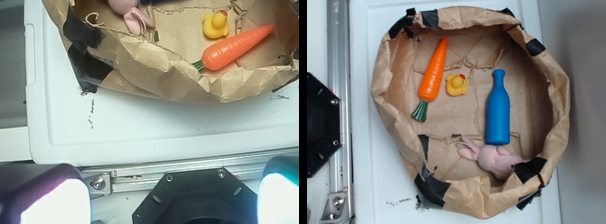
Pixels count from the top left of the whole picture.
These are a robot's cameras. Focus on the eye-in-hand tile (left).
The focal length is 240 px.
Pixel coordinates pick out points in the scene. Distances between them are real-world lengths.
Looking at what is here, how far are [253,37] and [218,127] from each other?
0.386 feet

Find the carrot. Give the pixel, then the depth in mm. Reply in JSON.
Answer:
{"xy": [239, 46], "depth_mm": 267}

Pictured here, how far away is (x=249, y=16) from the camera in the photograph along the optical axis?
0.283m

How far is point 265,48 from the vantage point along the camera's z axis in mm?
277

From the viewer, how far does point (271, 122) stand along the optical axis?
11.05 inches

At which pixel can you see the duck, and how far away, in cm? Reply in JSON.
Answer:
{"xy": [215, 26], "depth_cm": 27.2}

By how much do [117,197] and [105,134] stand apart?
79mm

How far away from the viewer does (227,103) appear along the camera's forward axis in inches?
11.25

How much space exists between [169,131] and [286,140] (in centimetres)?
14.6

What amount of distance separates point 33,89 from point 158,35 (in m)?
0.177

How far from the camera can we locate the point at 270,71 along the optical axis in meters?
0.186

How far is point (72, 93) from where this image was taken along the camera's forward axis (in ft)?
0.998

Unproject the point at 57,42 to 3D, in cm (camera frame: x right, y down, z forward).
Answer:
(-12.1, -9.1, 30.8)

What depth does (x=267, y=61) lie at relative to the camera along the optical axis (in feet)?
0.910

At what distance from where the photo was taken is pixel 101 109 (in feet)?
0.986

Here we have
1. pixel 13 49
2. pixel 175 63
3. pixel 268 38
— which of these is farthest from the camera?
pixel 13 49

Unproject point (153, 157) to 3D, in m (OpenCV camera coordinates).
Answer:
(0.005, 0.056, 0.293)

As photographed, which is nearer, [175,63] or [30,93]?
[175,63]
